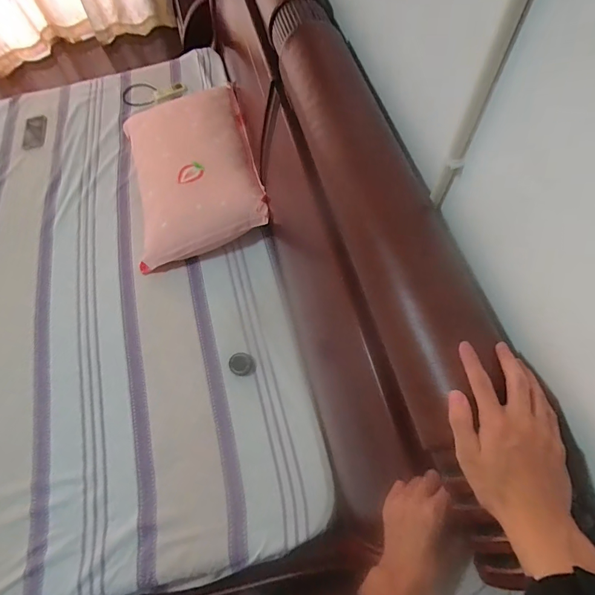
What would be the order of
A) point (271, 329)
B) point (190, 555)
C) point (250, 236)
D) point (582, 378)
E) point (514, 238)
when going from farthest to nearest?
point (250, 236), point (271, 329), point (190, 555), point (514, 238), point (582, 378)

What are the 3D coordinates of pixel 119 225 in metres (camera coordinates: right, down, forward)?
(-0.563, -0.227, 1.165)

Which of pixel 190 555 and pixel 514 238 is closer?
pixel 514 238

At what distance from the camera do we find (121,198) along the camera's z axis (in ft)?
3.914

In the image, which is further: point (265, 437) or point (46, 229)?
point (46, 229)

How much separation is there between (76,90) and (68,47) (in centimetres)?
103.7

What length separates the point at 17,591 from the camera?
2.549ft

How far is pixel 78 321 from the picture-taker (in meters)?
1.032

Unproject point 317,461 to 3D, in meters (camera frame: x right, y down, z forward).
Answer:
(0.047, 0.382, 0.857)

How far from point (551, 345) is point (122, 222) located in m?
1.156

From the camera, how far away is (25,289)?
45.58 inches

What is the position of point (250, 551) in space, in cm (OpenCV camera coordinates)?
(-10.1, 54.9, 79.7)

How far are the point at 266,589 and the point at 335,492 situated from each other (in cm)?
47.0

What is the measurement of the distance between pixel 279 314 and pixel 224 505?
18.96 inches

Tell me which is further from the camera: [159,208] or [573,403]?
[159,208]

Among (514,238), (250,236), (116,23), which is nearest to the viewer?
(514,238)

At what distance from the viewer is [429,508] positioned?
425mm

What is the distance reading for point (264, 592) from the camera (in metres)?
1.046

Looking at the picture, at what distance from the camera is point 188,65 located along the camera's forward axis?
141.0 centimetres

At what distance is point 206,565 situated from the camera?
2.616 feet

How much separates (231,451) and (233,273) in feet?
1.590

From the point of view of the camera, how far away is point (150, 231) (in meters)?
1.063

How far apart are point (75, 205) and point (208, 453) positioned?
35.13 inches
